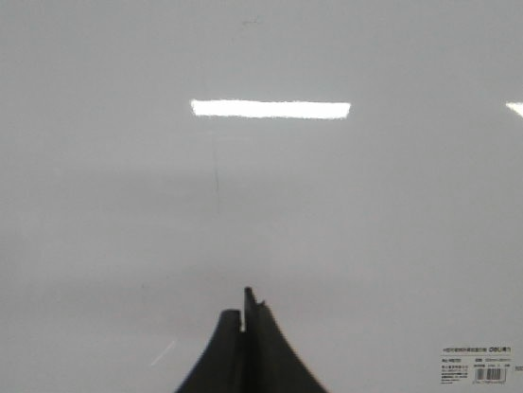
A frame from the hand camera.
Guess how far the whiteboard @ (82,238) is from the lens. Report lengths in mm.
307 millimeters from the camera.
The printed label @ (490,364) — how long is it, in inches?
Around 2.0 inches long.
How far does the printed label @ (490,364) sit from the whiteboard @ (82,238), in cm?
Looks like 29.8 centimeters.
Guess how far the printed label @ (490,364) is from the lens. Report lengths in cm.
Roughly 33.5 centimeters from the viewpoint.
